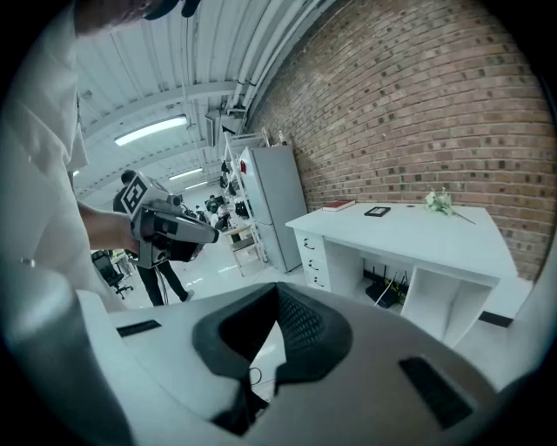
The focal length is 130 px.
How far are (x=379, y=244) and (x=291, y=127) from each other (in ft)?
5.227

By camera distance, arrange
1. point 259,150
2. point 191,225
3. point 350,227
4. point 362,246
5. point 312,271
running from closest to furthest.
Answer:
point 191,225 < point 362,246 < point 350,227 < point 312,271 < point 259,150

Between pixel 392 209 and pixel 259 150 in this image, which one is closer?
pixel 392 209

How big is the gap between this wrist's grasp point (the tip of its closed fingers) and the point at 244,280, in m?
1.857

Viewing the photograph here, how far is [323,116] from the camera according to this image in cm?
99.2

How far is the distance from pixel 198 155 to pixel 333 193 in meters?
4.378

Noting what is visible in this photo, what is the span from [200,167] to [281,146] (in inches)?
161.59

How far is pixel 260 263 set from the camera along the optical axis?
2.046 m

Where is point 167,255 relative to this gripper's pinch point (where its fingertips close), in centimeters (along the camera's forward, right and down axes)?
(10.6, -21.6, 1.6)

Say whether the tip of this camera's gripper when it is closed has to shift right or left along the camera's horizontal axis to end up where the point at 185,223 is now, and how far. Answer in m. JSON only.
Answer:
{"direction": "left", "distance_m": 0.139}

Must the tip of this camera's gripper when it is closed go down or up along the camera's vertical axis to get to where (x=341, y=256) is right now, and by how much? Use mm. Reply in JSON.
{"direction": "down", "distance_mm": 209}

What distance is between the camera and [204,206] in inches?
165.96

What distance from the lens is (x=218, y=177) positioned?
13.978 ft

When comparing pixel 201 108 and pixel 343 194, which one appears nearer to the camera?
pixel 343 194

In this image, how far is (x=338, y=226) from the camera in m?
0.722

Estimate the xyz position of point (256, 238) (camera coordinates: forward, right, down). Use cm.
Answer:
(189.7, -33.8, 25.2)

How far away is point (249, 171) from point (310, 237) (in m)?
0.984

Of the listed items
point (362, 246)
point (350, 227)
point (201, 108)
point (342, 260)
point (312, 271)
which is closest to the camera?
point (362, 246)

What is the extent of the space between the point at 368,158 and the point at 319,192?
0.663 meters

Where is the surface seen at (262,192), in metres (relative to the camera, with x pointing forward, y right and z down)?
(1.360, -0.179, -0.295)

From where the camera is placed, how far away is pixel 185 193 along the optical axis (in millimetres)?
3928

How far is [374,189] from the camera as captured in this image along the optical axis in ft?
2.872

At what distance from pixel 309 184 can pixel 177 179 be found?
4.702m

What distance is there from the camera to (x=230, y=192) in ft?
8.117

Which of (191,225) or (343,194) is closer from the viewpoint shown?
(191,225)

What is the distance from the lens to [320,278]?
96.1 centimetres

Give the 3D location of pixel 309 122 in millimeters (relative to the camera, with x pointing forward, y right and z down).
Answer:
(1157, 308, -1015)
